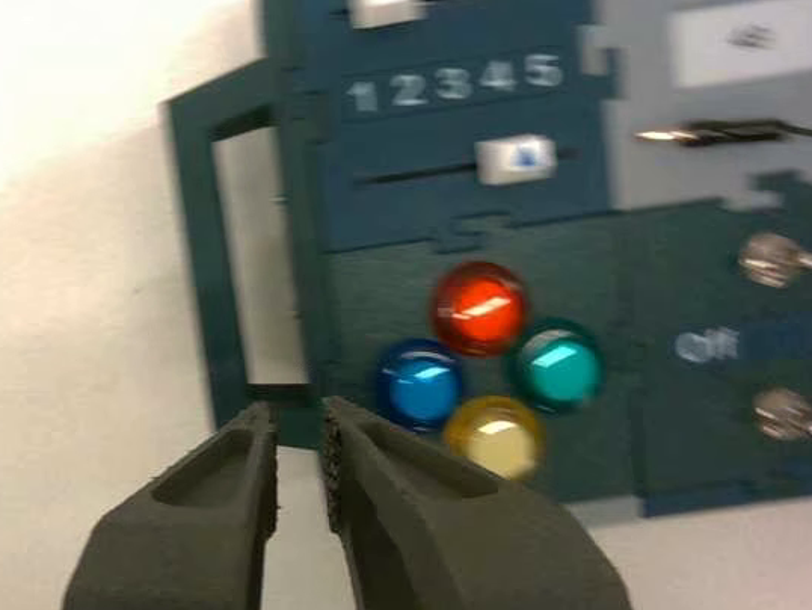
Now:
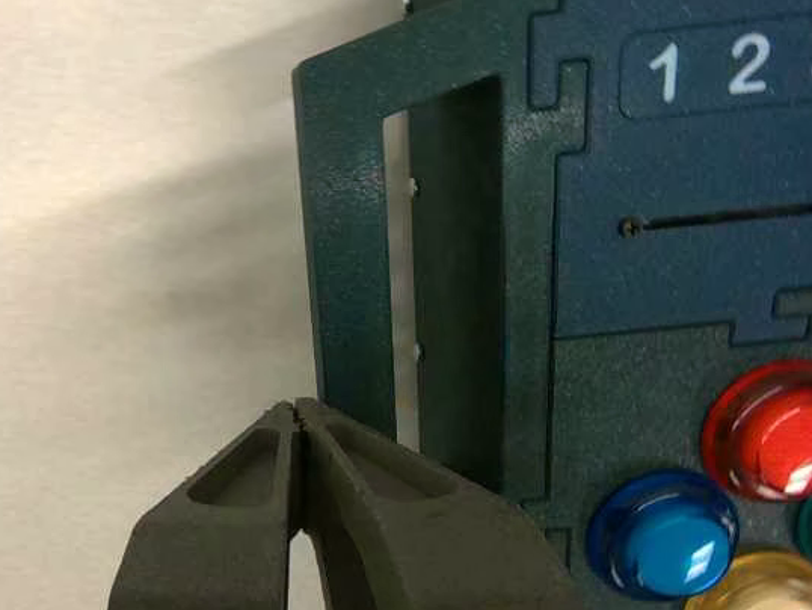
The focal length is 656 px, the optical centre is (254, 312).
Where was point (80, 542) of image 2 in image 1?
[90, 479]
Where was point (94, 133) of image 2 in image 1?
[103, 178]
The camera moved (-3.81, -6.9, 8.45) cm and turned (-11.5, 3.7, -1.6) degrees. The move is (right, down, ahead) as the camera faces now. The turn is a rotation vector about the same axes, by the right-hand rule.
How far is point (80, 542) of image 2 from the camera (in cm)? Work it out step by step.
Same point in image 1: (90, 479)
Lens distortion: small
Without the rotation = (90, 479) rotated by (11.5, -3.7, 1.6) degrees = (47, 340)
Parallax in y = 340 - 542 = -202 px
Pixels from centre = 340 - 312 = 28 px
Depth = (focal length * move down - pixels from centre * move ahead) / parallax = (656 * (-6.9) - 28 * 8.45) / (-202) = (-4526.4 - 236.6) / (-202) = -4763 / (-202) = 23.6 cm
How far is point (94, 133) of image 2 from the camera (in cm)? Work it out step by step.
Same point in image 1: (103, 178)
Lens distortion: small
Without the rotation = (103, 178) rotated by (11.5, -3.7, 1.6) degrees = (52, 24)
Parallax in y = 24 - 133 = -109 px
Pixels from centre = 24 - 312 = -288 px
Depth = (focal length * move down - pixels from centre * move ahead) / parallax = (656 * (-6.9) - (-288) * 8.45) / (-109) = (-4526.4 - (-2433.6)) / (-109) = -2092.8 / (-109) = 19.2 cm
